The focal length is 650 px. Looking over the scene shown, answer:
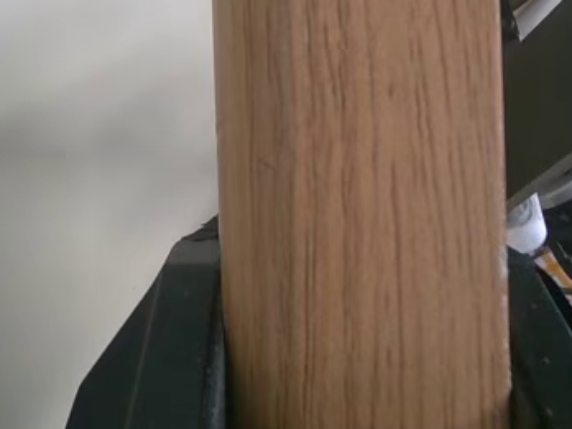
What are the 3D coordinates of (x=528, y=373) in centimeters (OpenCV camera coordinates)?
(2.4, 1.6, 6.5)

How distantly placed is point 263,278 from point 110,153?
0.267m

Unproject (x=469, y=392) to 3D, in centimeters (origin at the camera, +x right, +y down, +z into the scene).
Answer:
(1.8, 1.7, 6.5)

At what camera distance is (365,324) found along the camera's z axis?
0.064 metres

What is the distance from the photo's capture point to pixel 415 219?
0.213 ft

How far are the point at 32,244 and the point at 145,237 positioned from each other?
5.9cm

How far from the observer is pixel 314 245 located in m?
0.064

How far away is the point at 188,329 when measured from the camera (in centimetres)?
6.9

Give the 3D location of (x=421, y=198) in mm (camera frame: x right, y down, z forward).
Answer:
(13, -2, 65)

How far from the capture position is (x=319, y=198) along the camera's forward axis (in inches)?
2.54

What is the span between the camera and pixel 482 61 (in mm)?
67

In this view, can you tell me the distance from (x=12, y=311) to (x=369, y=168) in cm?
20.9

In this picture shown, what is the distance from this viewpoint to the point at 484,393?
0.065m

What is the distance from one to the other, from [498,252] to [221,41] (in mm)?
37

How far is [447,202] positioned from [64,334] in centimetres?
21.6

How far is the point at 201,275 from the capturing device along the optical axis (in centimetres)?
7.8

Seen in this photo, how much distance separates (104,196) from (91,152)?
2.4cm

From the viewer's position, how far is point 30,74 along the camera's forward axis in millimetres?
304
